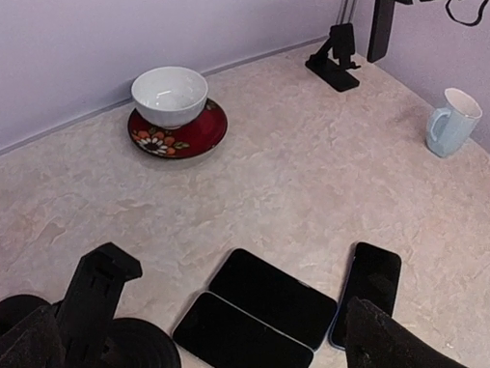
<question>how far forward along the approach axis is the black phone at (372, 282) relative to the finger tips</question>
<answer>19.8 centimetres.</answer>
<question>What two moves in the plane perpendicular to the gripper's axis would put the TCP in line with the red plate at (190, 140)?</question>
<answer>Left: 1.2 centimetres, down: 12.2 centimetres.</answer>
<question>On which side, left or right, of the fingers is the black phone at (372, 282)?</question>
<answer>Right.</answer>
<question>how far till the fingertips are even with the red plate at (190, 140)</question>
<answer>42.6 centimetres.</answer>
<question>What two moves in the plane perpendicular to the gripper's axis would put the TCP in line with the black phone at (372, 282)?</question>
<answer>Right: 21.6 centimetres, down: 21.3 centimetres.</answer>
